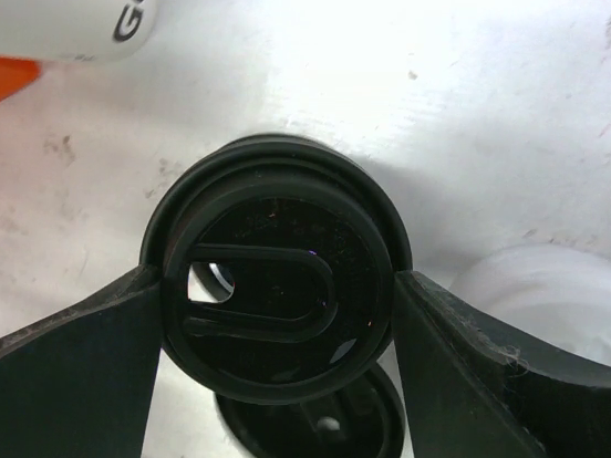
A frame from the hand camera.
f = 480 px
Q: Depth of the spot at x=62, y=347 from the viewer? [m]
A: 0.083 meters.
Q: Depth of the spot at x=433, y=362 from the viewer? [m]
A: 0.109 meters.
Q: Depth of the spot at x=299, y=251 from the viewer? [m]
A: 0.137 meters.
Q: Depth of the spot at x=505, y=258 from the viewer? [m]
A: 0.208 meters.
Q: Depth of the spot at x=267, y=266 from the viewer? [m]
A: 0.141 meters.
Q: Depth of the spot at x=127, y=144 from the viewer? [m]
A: 0.248 meters.
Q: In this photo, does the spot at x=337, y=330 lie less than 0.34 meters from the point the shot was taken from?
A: Yes.
